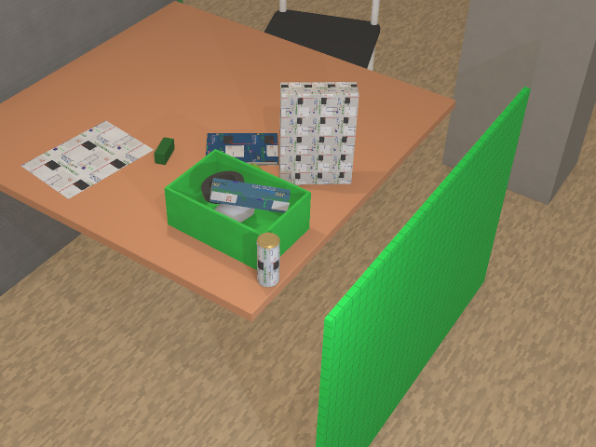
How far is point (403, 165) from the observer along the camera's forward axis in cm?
351.5

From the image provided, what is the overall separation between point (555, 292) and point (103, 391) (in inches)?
61.43

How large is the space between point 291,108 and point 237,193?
0.27 metres

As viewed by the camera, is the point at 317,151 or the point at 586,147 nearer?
the point at 317,151

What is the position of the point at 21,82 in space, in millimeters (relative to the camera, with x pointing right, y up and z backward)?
(-841, 430, -2611)

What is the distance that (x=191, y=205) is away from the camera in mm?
2077

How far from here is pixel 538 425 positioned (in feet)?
8.44

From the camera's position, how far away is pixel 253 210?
2.17m

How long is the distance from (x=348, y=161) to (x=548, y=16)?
1.10 m

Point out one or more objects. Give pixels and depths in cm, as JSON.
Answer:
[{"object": "box", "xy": [318, 131], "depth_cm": 220.5}]

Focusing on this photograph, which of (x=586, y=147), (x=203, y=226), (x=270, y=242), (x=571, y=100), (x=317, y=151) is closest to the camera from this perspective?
(x=270, y=242)

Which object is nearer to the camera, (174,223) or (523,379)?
(174,223)

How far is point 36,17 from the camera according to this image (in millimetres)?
2560

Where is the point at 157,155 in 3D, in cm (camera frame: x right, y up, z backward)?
(-38.4, 18.7, -234.8)

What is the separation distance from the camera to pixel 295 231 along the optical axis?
2.12 m

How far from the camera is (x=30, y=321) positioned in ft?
9.27

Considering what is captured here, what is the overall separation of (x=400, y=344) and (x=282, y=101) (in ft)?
2.45

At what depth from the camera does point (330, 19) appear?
3.48 m
